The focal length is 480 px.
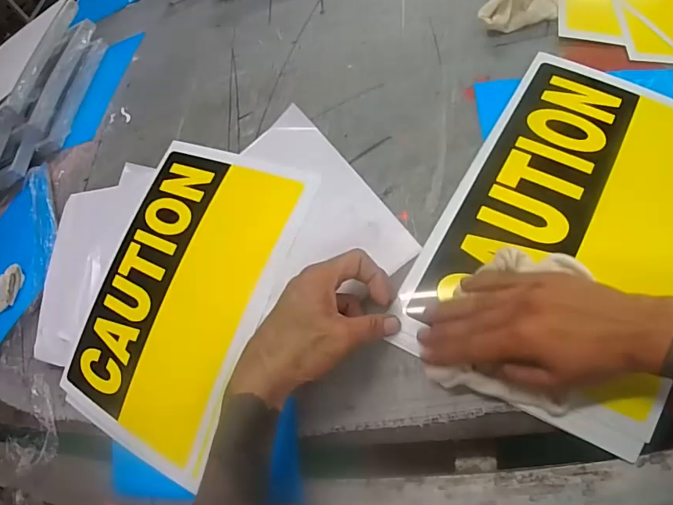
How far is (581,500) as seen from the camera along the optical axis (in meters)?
0.31

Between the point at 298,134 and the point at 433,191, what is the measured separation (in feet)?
0.60

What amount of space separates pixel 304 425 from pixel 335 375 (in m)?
0.06

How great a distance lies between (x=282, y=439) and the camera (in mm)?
422

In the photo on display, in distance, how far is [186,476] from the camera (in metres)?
0.43

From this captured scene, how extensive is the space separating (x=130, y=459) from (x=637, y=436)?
0.51 metres

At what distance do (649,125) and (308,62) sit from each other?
1.385 feet

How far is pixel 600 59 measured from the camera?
0.46m

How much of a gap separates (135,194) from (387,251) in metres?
0.36

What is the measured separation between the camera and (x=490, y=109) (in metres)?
0.48

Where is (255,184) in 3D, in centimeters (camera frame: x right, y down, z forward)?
(-9.4, -7.7, 54.0)

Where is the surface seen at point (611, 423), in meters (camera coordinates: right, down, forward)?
(0.215, 0.136, 0.318)

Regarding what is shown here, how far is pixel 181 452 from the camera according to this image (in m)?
0.45

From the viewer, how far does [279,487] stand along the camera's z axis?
0.40 m

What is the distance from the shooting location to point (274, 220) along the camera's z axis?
1.678 feet

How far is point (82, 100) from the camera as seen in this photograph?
0.77m

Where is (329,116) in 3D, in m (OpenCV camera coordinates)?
(-0.013, -0.157, 0.543)
